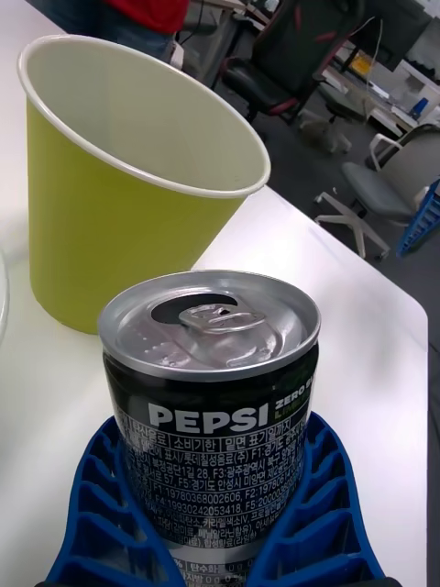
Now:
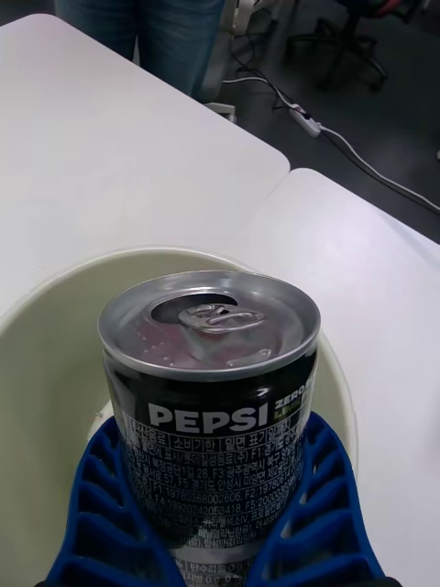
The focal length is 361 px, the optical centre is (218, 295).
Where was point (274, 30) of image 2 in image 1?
hidden
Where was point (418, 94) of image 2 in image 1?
[296, 181]
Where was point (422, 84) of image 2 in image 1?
[299, 175]
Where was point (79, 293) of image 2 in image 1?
[93, 63]
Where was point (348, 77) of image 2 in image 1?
hidden
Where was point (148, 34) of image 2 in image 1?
hidden
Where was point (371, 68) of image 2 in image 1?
hidden
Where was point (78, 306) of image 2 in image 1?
[88, 75]
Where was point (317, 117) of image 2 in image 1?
hidden
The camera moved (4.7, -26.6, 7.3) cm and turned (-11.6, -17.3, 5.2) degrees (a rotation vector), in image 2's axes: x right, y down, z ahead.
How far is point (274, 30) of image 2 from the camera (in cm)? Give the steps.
Match in image 1: hidden, so can't triangulate
Depth ≈ 239.8 cm
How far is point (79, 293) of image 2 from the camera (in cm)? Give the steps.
Match in image 1: (93, 63)
Lens distortion: small
With the camera's turn undone = (93, 63) rotated by (11.6, 17.3, -5.2) degrees = (171, -25)
Disparity in y = -25 - 293 = -318 px
Pixels from centre = -25 - 295 = -320 px
Depth = (focal length × move down - pixels from centre × move ahead) / disparity = (361 × (-26.6) - (-320) × 7.3) / (-318) = (-9602.6 - (-2336)) / (-318) = -7266.6 / (-318) = 22.9 cm
